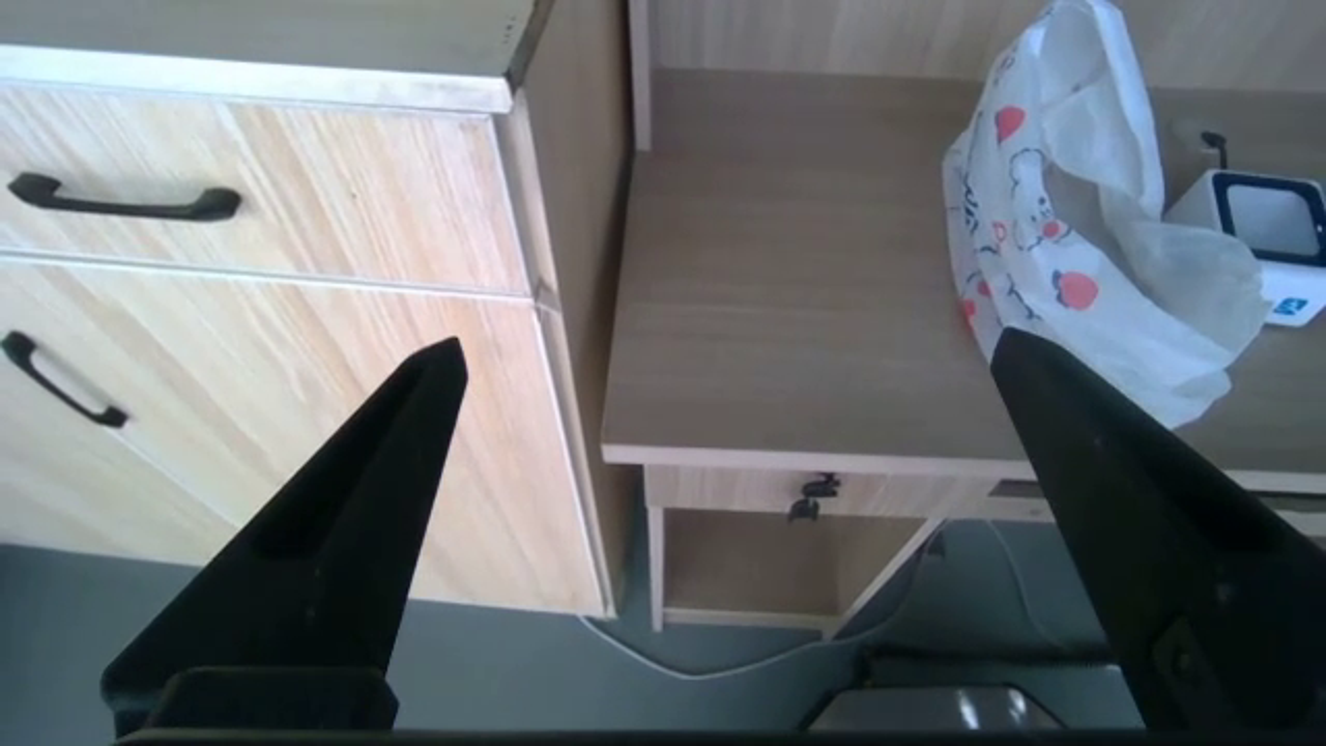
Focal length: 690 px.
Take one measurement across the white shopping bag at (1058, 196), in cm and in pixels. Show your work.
Actual size ~ 27.8 cm
Edge pixels: (992, 74), (1182, 421)
Apparent size = sqrt((1182 - 992)**2 + (421 - 74)**2) = 396 px
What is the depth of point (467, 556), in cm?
86.1
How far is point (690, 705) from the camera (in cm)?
104.7
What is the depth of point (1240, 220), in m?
0.555
